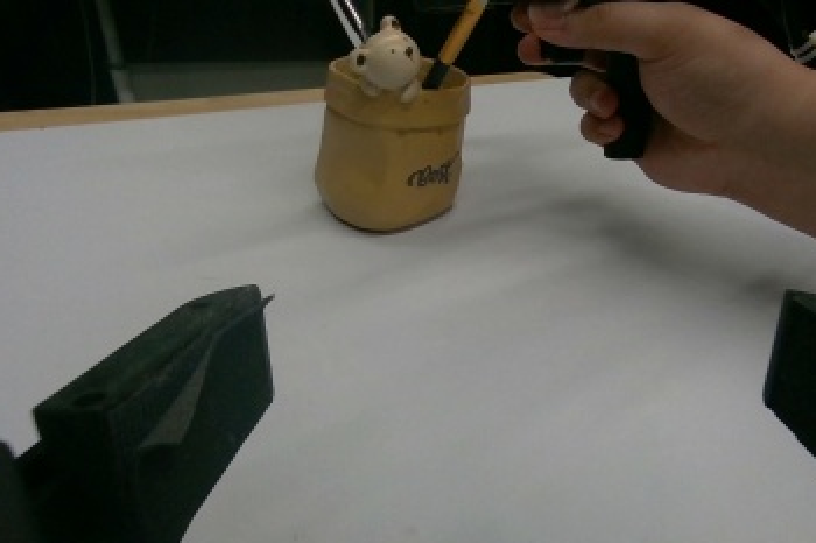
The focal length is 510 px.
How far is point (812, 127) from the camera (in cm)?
23.4
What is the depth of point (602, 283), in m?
0.273
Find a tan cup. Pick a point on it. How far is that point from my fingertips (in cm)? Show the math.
Where the fingertips would meet: pixel (509, 313), depth ≈ 11.4 cm
Tan cup: pixel (388, 166), depth ≈ 25.8 cm
Forward = object depth - fingertip depth = 25.8 - 11.4 = 14.4 cm
Right of the fingertips ≈ -5.0 cm
Down from the fingertips ≈ -6.5 cm
Total distance = √(forward² + right² + down²) = √(14.4² + (-5.0)² + (-6.5)²) = 16.6 cm
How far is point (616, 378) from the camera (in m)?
0.215
